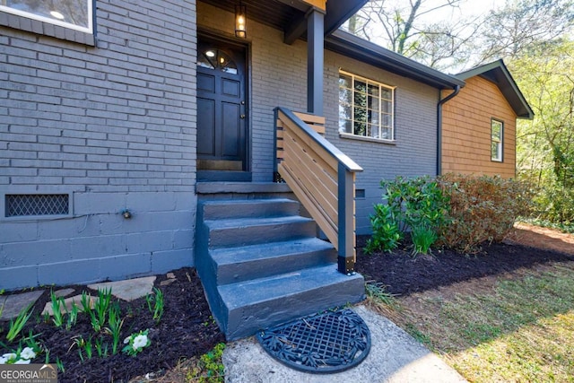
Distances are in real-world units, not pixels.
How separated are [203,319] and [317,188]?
1460mm

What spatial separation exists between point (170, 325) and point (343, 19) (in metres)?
4.14

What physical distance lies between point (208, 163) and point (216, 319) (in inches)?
94.0

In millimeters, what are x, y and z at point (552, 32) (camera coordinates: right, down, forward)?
(10026, -6005, 9812)

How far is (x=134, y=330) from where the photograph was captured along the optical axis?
172 centimetres

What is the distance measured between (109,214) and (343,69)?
453cm

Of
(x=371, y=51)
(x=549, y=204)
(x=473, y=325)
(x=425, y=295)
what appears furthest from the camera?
(x=549, y=204)

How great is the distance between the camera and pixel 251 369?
1.46m

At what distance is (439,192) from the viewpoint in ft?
12.3

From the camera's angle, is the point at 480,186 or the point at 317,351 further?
the point at 480,186

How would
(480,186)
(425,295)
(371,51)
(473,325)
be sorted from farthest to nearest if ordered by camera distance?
1. (371,51)
2. (480,186)
3. (425,295)
4. (473,325)

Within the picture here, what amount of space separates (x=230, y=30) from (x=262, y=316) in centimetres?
382

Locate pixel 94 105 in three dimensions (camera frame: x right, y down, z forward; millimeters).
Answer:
(-1728, -773, 2330)

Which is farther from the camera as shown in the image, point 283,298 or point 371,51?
point 371,51

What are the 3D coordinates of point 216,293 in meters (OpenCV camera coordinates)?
(-0.51, 0.75, 1.89)

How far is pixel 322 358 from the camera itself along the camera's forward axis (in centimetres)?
155

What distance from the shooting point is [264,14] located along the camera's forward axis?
151 inches

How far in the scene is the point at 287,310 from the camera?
6.13ft

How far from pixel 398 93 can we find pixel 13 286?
6664 mm

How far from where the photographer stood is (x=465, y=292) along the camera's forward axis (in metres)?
2.66

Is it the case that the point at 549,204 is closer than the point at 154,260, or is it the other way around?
the point at 154,260

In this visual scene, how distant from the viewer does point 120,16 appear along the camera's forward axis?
7.88 feet

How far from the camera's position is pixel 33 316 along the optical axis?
5.89ft
